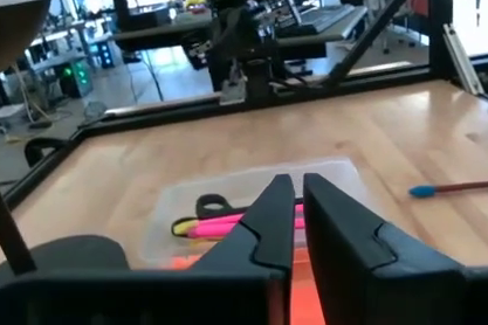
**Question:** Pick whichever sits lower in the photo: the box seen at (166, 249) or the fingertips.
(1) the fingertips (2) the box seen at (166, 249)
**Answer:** (2)

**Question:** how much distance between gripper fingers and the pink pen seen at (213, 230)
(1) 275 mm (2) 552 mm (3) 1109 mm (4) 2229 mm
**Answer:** (1)

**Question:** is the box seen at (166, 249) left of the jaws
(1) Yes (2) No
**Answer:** (1)

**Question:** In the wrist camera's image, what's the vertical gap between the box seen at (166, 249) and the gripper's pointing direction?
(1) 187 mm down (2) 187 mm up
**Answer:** (1)

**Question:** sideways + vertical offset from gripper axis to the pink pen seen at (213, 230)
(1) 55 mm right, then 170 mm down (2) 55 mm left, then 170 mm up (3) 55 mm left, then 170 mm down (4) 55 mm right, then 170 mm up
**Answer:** (3)

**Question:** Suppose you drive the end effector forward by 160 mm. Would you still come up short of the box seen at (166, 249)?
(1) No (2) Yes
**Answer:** (2)

